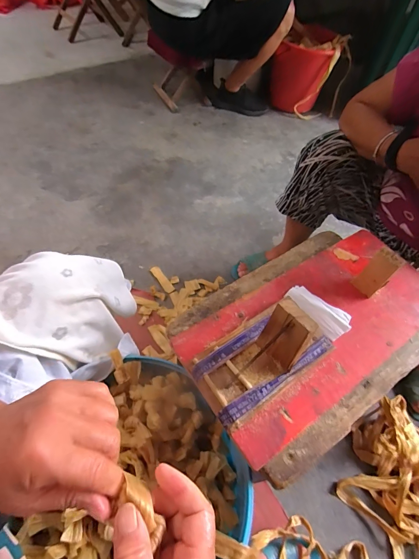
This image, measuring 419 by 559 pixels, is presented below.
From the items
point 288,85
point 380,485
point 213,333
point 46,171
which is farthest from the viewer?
point 288,85

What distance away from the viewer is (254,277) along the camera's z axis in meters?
0.471

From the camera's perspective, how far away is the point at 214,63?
1.509 meters

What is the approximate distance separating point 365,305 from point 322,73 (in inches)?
57.65

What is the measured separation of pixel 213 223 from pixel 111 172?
1.533ft

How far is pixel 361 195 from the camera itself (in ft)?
2.450

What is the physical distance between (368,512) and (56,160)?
1.489m

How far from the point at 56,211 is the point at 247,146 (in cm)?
85.7

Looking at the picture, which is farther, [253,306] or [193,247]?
[193,247]

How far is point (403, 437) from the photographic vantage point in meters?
0.686

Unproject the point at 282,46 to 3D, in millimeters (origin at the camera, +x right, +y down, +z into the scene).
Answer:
(316, -1010, 1365)

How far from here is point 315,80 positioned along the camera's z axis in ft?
4.881

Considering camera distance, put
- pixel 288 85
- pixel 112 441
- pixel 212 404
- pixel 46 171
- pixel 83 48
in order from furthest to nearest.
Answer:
pixel 83 48, pixel 288 85, pixel 46 171, pixel 212 404, pixel 112 441

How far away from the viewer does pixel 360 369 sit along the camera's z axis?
382mm

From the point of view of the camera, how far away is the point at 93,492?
21.6 centimetres

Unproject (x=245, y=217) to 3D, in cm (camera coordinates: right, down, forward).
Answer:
(13.3, -22.6, 115.1)

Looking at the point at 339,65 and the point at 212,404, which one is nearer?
the point at 212,404

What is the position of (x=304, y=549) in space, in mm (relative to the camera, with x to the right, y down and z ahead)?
(176, 504, 587)

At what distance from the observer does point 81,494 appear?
0.216 metres

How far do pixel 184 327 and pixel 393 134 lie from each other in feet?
1.703

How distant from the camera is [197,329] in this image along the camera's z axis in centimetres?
39.7

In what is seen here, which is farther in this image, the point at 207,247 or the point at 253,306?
the point at 207,247

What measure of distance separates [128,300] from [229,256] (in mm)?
540
